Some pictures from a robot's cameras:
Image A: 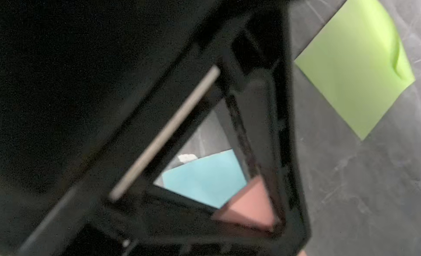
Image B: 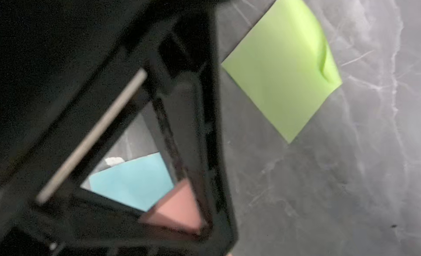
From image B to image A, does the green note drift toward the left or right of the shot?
Right.

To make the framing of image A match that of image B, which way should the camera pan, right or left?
Right.

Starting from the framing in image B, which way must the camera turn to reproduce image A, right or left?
Left.

